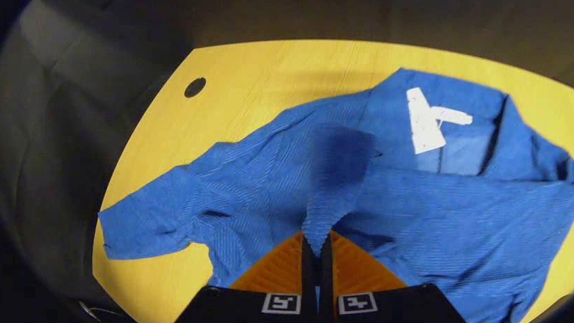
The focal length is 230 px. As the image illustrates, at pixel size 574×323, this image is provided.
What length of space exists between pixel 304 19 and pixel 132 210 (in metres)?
0.485

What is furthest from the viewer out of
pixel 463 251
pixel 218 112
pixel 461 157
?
pixel 218 112

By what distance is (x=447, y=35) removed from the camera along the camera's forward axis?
0.219m

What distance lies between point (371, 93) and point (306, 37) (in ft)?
0.663

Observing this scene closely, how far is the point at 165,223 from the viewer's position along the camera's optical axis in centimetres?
28.8

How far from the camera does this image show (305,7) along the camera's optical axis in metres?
0.267

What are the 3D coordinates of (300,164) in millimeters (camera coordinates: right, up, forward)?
(14, -4, 238)

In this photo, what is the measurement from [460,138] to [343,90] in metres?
0.173

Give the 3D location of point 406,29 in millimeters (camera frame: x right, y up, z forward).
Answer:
(183, 228, 249)

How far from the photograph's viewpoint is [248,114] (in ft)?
1.055

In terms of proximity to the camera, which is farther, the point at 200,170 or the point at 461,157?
the point at 200,170

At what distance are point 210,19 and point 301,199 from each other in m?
0.408

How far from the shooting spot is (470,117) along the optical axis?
0.194 m

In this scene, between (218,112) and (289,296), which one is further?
(218,112)

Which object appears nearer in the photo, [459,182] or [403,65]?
[459,182]

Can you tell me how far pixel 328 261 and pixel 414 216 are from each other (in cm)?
12.0

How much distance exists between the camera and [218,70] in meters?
0.393

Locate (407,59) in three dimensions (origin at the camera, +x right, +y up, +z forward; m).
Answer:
(0.184, 0.176, 0.272)

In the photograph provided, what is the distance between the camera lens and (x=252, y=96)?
1.094ft

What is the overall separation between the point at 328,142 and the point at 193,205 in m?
0.195

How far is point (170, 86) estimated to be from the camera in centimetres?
44.2

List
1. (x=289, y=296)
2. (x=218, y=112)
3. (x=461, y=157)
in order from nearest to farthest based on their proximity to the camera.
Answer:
(x=289, y=296), (x=461, y=157), (x=218, y=112)

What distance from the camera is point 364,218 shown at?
191 mm
